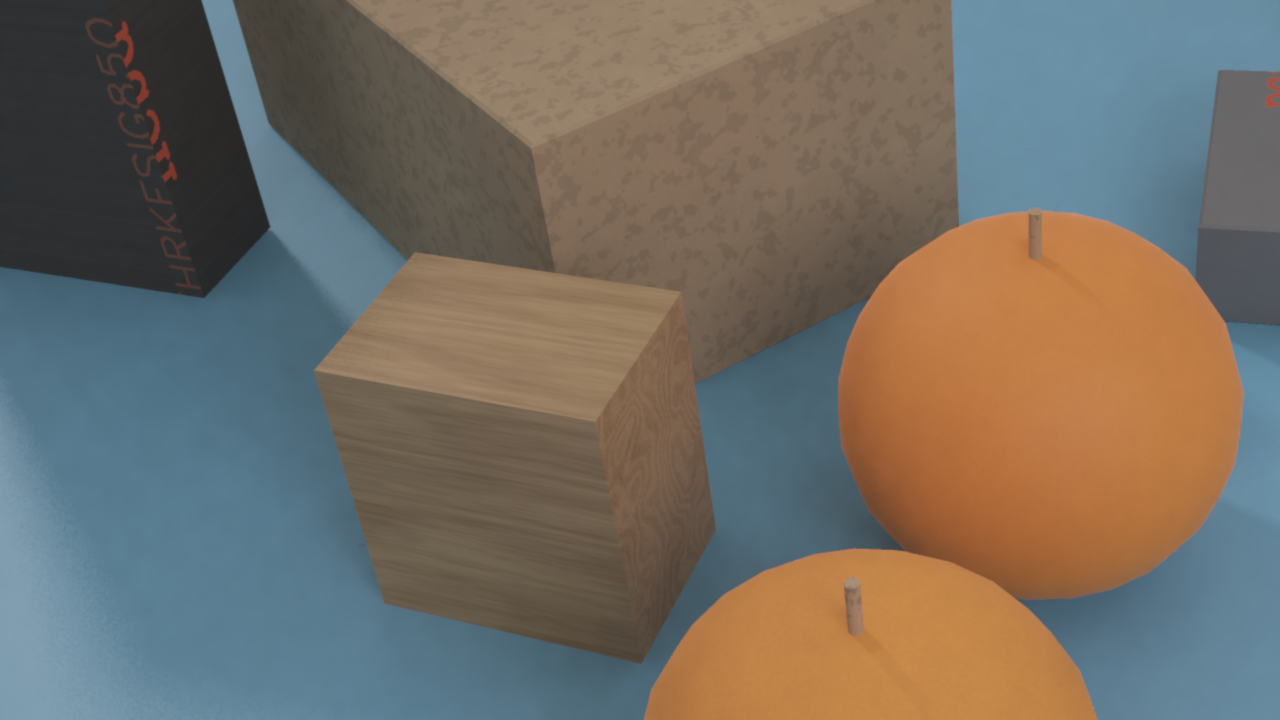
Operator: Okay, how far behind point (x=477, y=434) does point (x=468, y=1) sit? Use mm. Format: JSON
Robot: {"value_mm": 91}
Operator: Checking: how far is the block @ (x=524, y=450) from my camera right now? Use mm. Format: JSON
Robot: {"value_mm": 361}
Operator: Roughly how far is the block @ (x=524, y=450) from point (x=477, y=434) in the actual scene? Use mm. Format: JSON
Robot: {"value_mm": 10}
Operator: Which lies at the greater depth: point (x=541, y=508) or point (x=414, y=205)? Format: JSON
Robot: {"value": "point (x=414, y=205)"}
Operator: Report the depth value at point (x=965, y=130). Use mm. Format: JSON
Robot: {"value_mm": 534}
